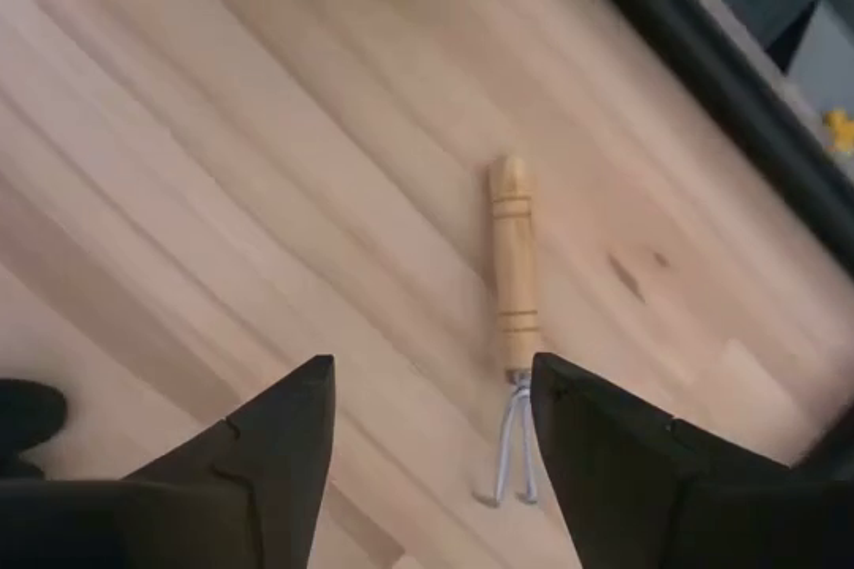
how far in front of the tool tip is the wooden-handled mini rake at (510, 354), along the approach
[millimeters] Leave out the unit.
105
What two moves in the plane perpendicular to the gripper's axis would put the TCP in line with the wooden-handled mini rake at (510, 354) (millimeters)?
right 43, down 51
